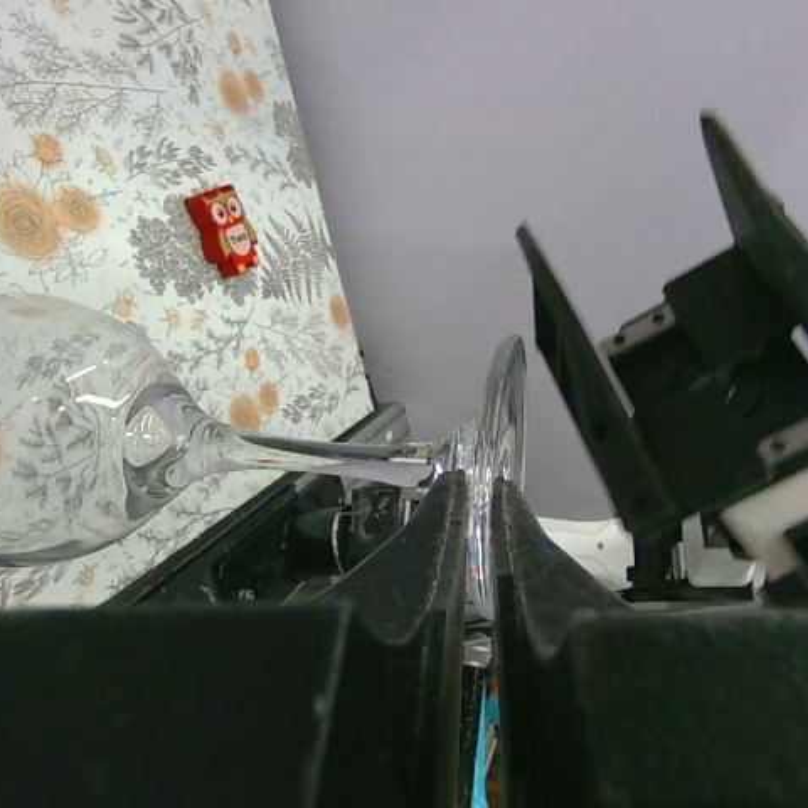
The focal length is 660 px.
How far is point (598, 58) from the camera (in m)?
0.65
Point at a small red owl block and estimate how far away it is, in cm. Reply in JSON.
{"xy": [228, 236], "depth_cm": 54.6}
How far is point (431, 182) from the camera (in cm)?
73.6
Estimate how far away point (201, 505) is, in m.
0.51
